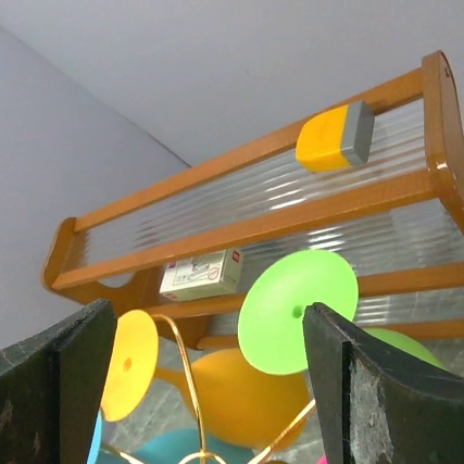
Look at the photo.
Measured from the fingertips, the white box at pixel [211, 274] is 0.363m away.
